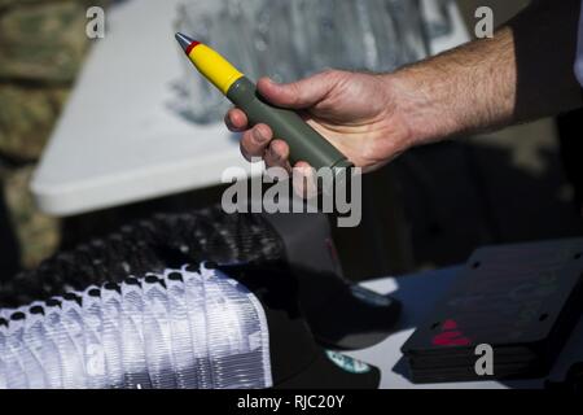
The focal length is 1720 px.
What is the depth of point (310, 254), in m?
1.656
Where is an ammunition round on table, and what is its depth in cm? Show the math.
Pixel: (264, 109)
Opposite edges: (176, 38), (342, 171)
Apparent size = √((342 - 176)² + (171 - 38)²) = 213 px
True size ≈ 18.5 cm
Depth = focal length · true size / apparent size = 1720 · 18.5 / 213 = 149.4 cm
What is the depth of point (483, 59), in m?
1.700
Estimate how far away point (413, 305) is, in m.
1.751
